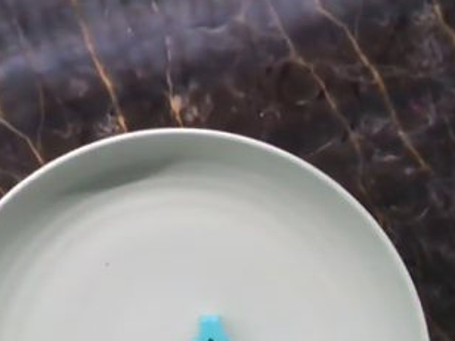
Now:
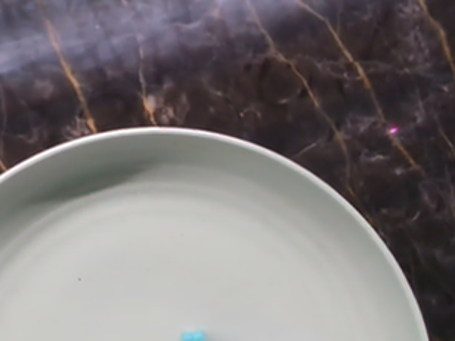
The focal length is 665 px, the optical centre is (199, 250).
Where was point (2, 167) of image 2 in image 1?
[39, 160]
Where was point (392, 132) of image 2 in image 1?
[404, 133]
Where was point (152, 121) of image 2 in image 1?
[178, 120]
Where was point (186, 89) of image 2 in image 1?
[210, 90]
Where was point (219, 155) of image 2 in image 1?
[238, 154]
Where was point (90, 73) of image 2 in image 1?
[122, 73]
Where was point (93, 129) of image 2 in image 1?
[123, 126]
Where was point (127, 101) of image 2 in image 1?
[155, 100]
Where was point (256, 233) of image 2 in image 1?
[271, 226]
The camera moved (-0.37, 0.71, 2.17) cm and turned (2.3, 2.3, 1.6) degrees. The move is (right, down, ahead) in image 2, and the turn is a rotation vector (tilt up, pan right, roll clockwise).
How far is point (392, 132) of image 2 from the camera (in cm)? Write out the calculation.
Same point in image 1: (404, 133)
Lens distortion: small
With the camera's turn undone = (404, 133) rotated by (-2.3, -2.3, -1.6) degrees = (371, 156)
Shift in y = 156 − 132 = 24 px
Pixels from centre = 156 − 250 = -94 px
Depth = (focal length × move down − pixels from centre × move ahead) / shift = (665 × 0.71 − (-94) × 2.17) / 24 = (472.15 − (-203.98)) / 24 = 676.13 / 24 = 28.2 cm
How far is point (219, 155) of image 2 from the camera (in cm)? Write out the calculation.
Same point in image 1: (238, 154)
Lens distortion: small
With the camera's turn undone = (238, 154) rotated by (-2.3, -2.3, -1.6) degrees = (209, 181)
Shift in y = 181 − 155 = 26 px
Pixels from centre = 181 − 250 = -69 px
Depth = (focal length × move down − pixels from centre × move ahead) / shift = (665 × 0.71 − (-69) × 2.17) / 26 = (472.15 − (-149.73)) / 26 = 621.88 / 26 = 23.9 cm
